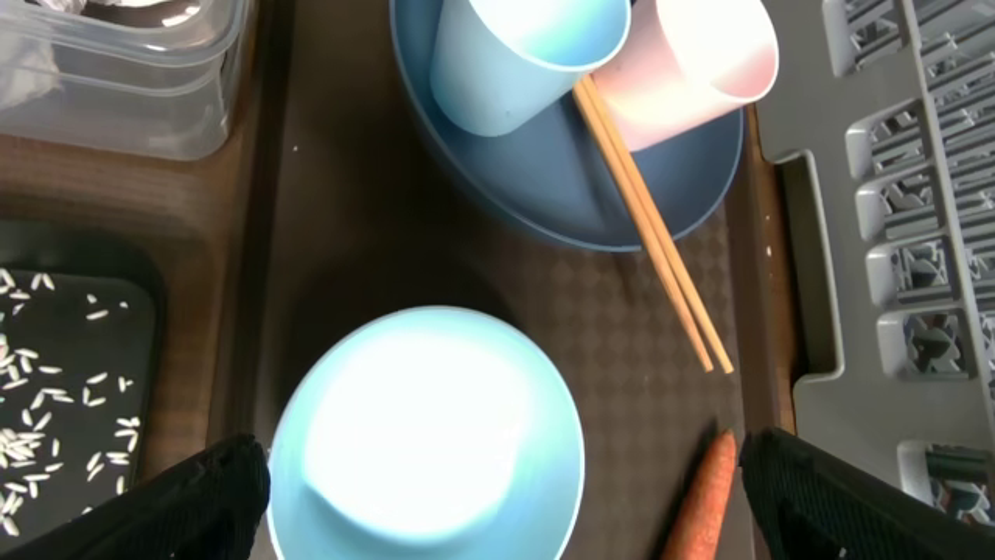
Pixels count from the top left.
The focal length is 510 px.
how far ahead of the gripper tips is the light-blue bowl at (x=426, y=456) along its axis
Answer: 3.8 in
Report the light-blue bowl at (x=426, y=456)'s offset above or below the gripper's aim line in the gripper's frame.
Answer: 3.8 in down
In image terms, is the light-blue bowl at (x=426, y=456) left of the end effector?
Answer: Yes
